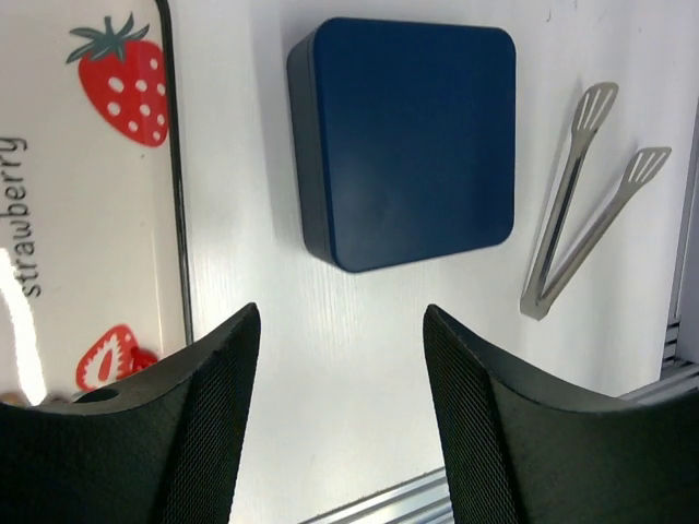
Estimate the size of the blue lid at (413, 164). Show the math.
Actual span ≈ 17.9 cm
Edges: (413, 23), (413, 260)
Apparent span = 260 - 23 = 237 px
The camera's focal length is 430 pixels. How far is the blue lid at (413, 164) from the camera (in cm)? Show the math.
Depth = focal length × actual span / apparent span = 430 × 17.9 / 237 = 32.5 cm
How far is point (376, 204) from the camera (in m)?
0.328
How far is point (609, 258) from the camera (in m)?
0.564
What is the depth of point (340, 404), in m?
0.426
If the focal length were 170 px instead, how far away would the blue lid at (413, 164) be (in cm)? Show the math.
Depth = focal length × actual span / apparent span = 170 × 17.9 / 237 = 12.8 cm
